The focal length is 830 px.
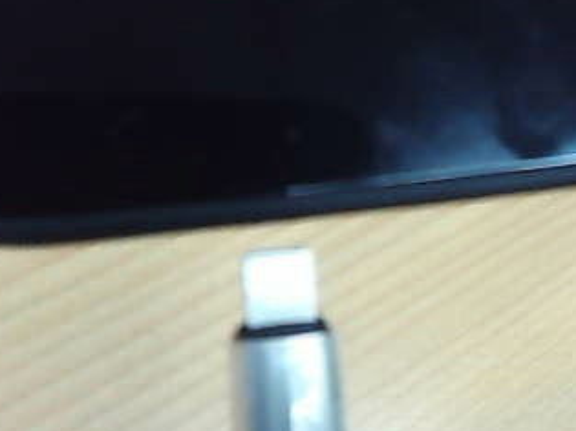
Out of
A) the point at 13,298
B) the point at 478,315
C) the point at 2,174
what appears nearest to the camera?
the point at 2,174

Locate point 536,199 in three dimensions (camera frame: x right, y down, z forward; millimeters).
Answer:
(57, -4, 186)

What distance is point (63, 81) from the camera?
0.07 m

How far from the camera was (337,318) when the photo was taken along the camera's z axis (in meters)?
0.15

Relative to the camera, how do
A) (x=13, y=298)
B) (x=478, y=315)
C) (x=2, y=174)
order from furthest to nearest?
(x=478, y=315)
(x=13, y=298)
(x=2, y=174)

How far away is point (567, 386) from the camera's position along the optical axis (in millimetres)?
174

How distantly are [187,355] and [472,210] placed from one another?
7.1cm

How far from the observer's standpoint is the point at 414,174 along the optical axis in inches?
2.67

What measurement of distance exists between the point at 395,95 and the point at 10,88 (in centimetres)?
2.9

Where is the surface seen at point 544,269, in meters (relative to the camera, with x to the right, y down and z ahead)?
(0.057, 0.012, 0.181)

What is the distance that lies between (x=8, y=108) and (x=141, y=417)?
0.08 meters

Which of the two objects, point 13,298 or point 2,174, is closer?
point 2,174

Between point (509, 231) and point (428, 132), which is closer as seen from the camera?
point (428, 132)

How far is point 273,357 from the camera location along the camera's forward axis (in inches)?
3.05

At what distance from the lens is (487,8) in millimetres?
68

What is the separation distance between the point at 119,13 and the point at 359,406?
0.10 metres

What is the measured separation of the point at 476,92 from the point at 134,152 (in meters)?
0.03

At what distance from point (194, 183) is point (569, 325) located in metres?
0.14

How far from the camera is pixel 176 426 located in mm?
137

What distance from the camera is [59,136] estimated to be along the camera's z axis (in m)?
0.07

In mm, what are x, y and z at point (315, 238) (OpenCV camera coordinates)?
(5, 4, 159)

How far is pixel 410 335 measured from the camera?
16.1 centimetres
